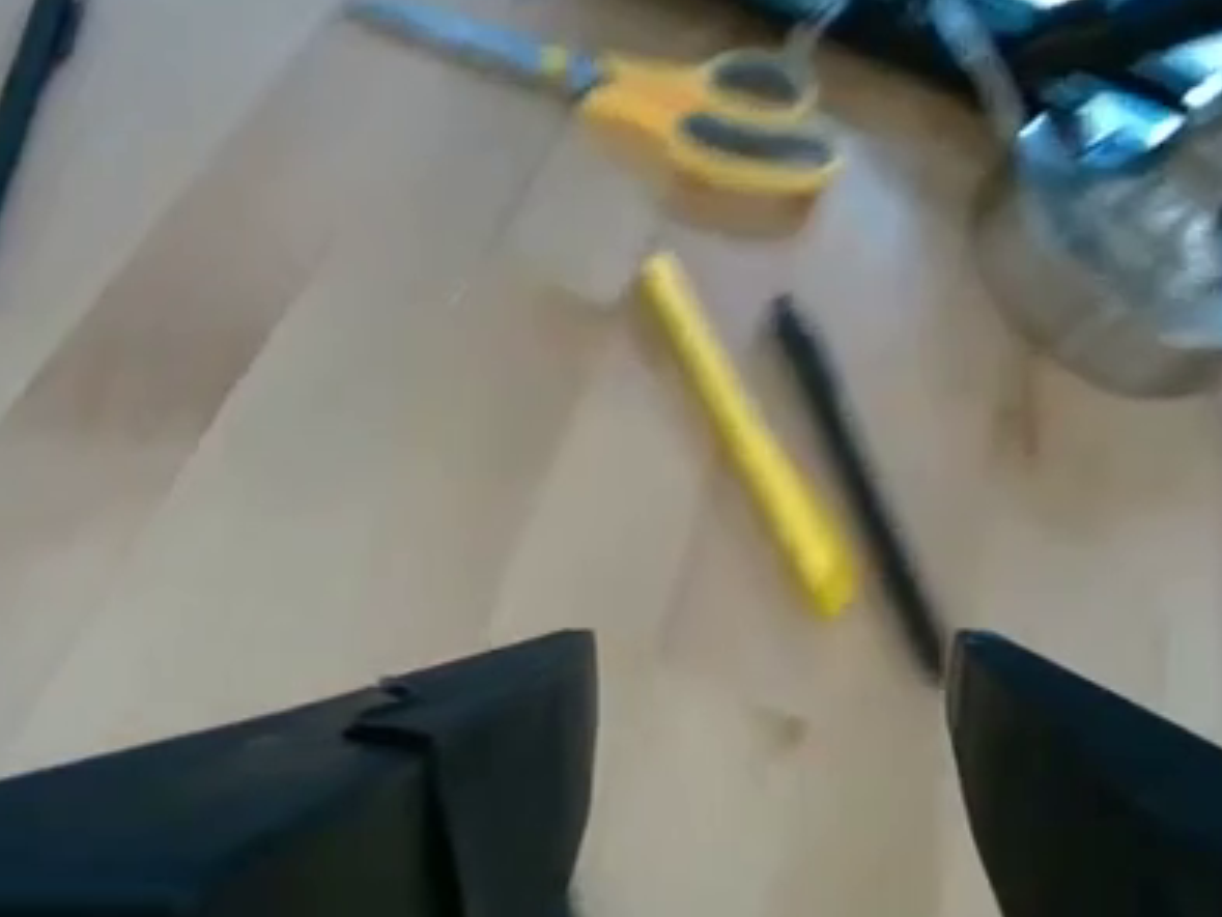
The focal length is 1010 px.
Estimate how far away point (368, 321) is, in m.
0.315
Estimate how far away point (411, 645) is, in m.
0.272
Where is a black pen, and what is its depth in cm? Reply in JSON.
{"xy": [57, 4], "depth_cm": 33.3}
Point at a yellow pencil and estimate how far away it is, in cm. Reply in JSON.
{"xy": [810, 536], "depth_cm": 31.0}
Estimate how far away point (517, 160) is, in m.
0.365
